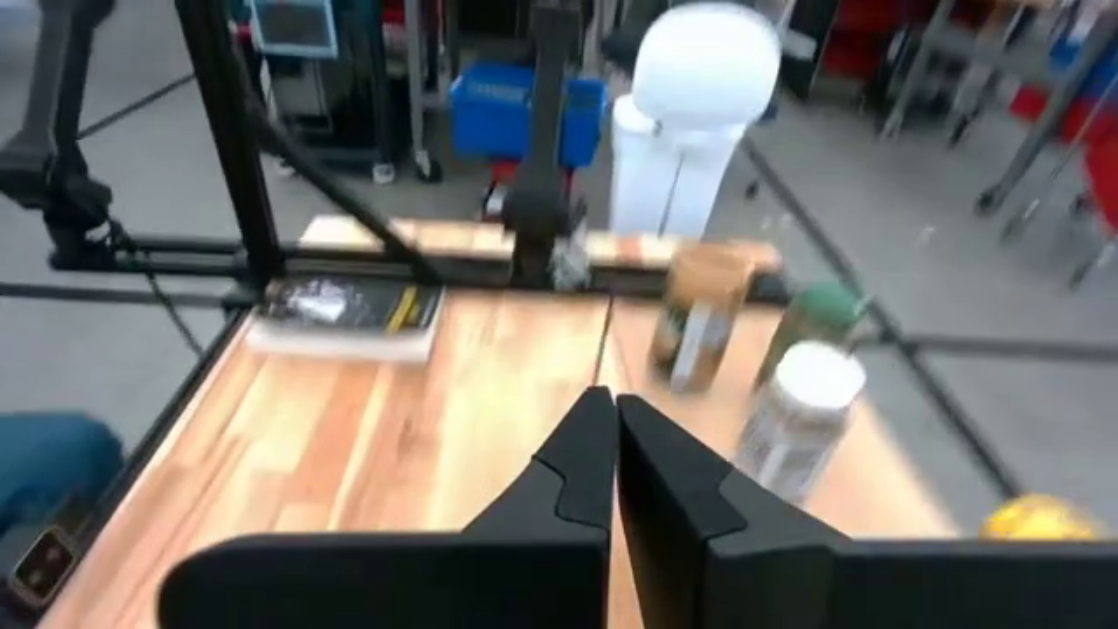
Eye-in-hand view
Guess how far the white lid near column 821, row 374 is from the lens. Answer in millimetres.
323 millimetres
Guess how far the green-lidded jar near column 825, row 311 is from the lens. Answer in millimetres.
385 millimetres
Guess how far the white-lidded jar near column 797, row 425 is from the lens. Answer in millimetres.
327 millimetres
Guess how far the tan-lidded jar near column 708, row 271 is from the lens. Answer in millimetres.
399 millimetres
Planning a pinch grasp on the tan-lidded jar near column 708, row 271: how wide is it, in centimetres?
5.1 centimetres
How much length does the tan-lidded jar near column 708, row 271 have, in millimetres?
116 millimetres
